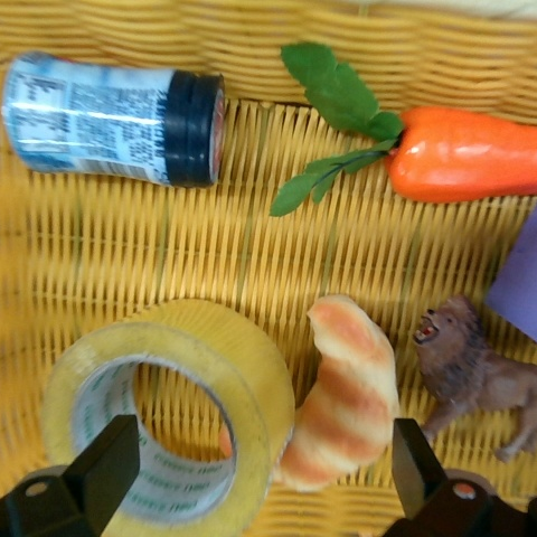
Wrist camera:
Query: from the fingertips, is the yellow basket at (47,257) under 20cm away
Result: Yes.
Query: For alignment with the tape, how should the TCP move across and up or down in its own frame? Answer in a sentence.
Result: You'd go 3.1cm to the left and 2.8cm up.
Query: In gripper-forward terms, how far away is the tape from the tips? Answer in a sentence.
Result: It's 2.3cm.
